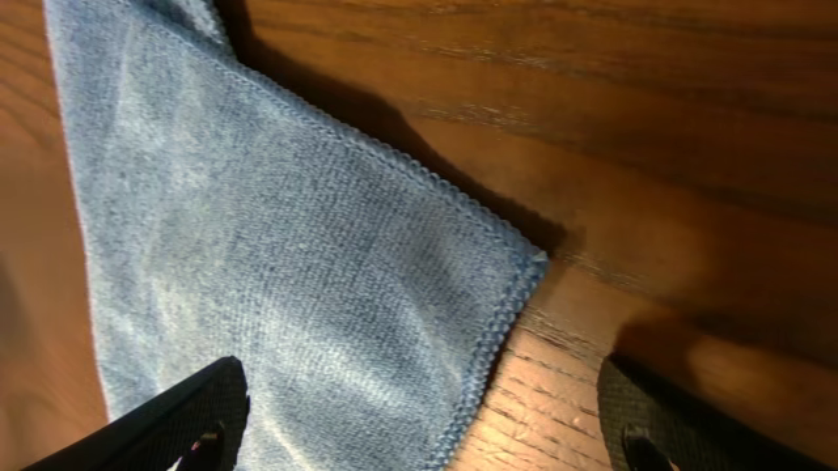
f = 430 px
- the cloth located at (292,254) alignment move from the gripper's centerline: Left: 0.04 m; up: 0.01 m.
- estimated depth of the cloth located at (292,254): 0.12 m.
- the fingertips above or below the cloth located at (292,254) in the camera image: Below.
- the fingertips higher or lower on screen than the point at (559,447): Higher.
